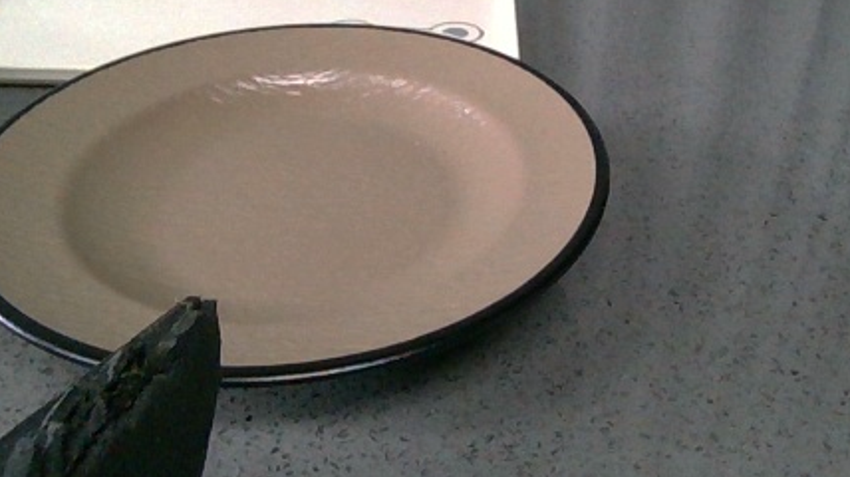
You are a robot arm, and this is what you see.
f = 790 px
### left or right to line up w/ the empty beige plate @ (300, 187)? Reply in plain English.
Left, no doubt.

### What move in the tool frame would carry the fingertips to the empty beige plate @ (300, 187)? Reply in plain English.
Shift 74 millimetres to the left, 108 millimetres down and 196 millimetres forward.

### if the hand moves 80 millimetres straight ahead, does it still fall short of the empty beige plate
Yes

